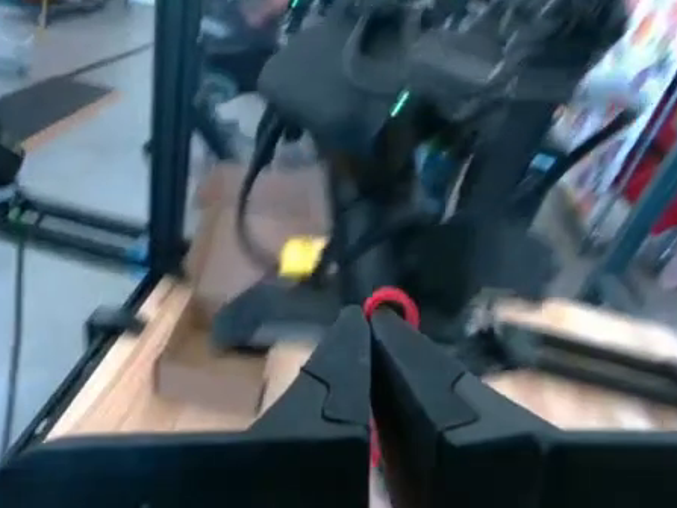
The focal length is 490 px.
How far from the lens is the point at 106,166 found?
93.10 inches

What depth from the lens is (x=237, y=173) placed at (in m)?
0.523

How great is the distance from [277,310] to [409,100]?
11.0cm

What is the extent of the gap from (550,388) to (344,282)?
0.473 meters

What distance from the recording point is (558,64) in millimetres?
241

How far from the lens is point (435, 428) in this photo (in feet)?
0.202

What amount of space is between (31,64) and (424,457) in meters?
3.839

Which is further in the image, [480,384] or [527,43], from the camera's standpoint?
[527,43]

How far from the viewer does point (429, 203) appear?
0.818 ft

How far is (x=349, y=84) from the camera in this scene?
208mm

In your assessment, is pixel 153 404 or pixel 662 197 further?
pixel 662 197

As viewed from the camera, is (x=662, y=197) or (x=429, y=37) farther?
(x=662, y=197)

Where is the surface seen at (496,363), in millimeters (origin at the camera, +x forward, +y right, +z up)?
(277, 88, -61)

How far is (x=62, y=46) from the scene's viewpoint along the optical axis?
353.2cm

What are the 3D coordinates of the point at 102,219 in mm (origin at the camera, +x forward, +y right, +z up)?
(661, -323, 48)

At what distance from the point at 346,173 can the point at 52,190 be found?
7.348 ft

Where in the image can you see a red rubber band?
[389, 297]

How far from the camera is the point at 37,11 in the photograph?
3968 mm
